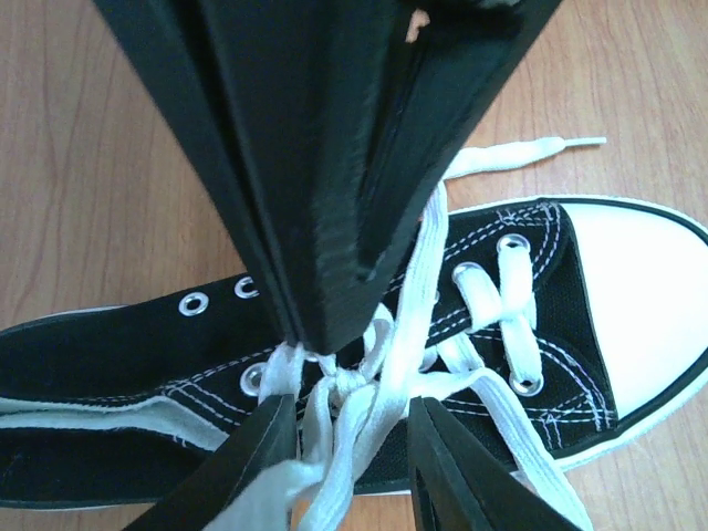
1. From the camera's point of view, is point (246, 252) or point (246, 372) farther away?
Point (246, 372)
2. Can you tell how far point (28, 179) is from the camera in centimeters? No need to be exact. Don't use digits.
Nineteen centimetres
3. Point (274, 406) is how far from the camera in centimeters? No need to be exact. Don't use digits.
Eight centimetres
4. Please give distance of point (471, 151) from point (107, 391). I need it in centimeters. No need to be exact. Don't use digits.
Sixteen centimetres
